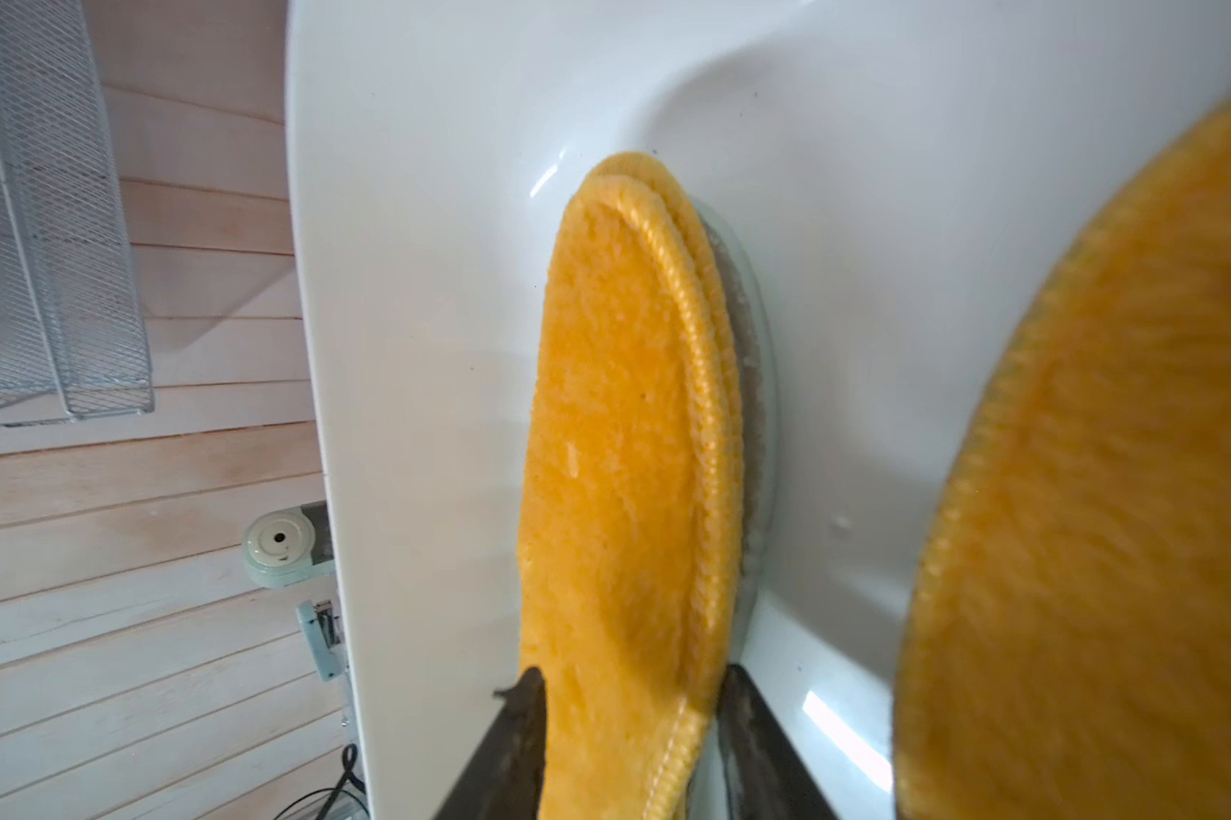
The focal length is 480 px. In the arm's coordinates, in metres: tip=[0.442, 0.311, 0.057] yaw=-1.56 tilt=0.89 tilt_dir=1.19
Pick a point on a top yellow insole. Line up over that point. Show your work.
Top yellow insole: pixel (616, 440)
Spot straight below the gripper: (640, 694)
Error right in the image ≈ -0.015 m
Error up in the image ≈ 0.044 m
Image right, in the arm's axes = (cos(yaw), sin(yaw)) = (cos(-1.56), sin(-1.56)) = (0.011, -1.000)
Image up, in the arm's axes = (-sin(yaw), cos(yaw)) = (1.000, 0.011)
Move = error right × image right + error up × image up = -0.015 × (0.011, -1.000) + 0.044 × (1.000, 0.011) = (0.044, 0.015) m
Goal = tip + move = (0.442, 0.311) + (0.044, 0.015) = (0.486, 0.326) m
Length of the move = √(0.044² + 0.015²) = 0.046 m
Lined up to begin with (within 0.02 m)? 0.046 ≥ 0.02, so no
